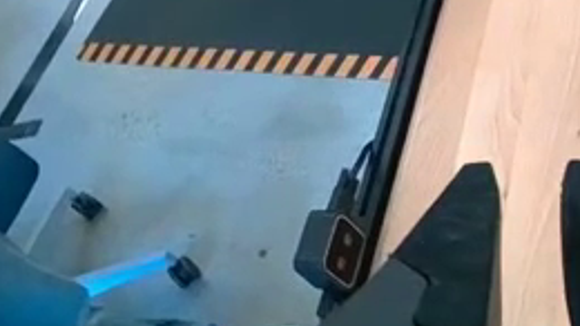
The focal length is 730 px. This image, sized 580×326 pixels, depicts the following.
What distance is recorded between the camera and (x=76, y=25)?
2.370m

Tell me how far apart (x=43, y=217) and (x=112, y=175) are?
7.86 inches

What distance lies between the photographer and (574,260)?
0.090 metres

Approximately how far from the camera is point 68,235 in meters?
1.905

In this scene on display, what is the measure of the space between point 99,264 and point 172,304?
25.3 centimetres

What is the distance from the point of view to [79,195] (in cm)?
189.9

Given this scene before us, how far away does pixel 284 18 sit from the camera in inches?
77.54

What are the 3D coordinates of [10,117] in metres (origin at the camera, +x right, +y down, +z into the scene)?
(-0.777, -0.141, 2.258)

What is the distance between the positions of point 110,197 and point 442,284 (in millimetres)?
1894

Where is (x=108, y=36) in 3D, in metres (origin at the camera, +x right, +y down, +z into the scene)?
(-0.526, -0.382, 2.269)

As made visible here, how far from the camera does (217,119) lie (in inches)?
74.20

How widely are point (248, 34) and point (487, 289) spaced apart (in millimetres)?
1971

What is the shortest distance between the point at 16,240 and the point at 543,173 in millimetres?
1709

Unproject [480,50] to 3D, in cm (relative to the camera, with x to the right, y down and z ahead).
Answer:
(16.7, -9.9, 61.3)

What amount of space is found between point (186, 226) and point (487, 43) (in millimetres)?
1230

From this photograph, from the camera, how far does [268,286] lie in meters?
1.560

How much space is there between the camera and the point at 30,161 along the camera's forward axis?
4.346ft

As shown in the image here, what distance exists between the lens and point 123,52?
7.211ft

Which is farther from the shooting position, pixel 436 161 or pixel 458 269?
pixel 436 161
